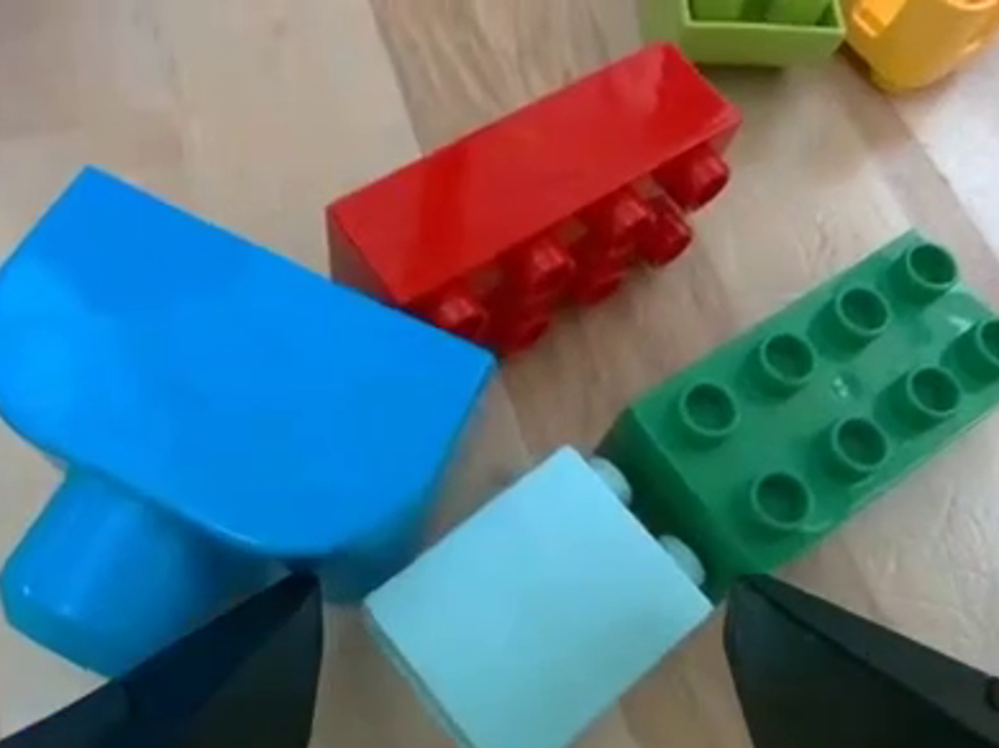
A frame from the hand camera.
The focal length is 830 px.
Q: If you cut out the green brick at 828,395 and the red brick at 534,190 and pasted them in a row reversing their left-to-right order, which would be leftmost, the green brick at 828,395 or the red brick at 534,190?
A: the green brick
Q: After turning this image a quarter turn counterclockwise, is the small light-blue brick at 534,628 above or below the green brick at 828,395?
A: below
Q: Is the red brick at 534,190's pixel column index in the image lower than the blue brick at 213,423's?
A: no
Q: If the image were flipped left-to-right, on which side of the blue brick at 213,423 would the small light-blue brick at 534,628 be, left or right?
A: left
